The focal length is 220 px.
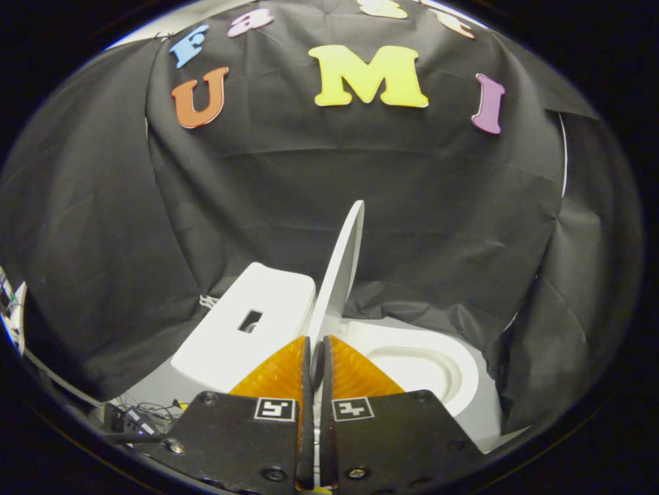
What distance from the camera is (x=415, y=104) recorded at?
21.88 inches

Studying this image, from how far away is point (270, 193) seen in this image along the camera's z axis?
941mm

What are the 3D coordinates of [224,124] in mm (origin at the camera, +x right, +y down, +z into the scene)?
(-461, -638, 761)

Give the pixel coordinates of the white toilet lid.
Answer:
[344, 265]

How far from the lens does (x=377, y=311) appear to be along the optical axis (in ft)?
3.854

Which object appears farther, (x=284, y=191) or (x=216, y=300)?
(x=216, y=300)

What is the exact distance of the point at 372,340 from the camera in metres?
0.520

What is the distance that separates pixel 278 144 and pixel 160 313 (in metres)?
1.197

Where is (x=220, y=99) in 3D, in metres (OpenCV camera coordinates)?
(-0.469, -0.760, 0.664)

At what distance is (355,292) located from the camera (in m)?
1.171

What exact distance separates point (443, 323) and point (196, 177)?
1.568 metres

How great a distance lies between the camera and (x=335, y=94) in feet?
1.962

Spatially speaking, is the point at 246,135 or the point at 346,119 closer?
the point at 346,119

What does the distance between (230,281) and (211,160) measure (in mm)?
825

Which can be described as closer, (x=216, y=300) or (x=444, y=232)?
(x=444, y=232)

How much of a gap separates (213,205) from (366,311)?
1.060m

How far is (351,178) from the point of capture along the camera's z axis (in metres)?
0.819

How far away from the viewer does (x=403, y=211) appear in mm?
853
